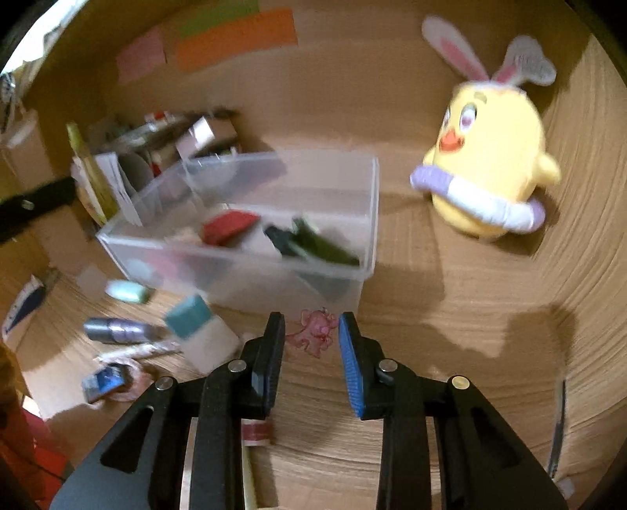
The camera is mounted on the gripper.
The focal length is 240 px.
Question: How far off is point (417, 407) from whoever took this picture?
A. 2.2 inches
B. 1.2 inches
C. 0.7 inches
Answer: A

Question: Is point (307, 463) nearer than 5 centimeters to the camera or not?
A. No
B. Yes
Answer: A

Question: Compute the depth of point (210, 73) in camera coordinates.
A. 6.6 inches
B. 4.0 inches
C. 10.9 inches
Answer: C

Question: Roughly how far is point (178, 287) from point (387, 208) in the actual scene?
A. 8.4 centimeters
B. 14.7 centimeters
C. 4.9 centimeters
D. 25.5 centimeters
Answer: D

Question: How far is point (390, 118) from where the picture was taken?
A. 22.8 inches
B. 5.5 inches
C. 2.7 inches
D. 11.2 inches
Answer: D

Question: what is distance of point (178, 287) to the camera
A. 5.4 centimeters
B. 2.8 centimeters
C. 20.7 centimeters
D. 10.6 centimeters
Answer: C

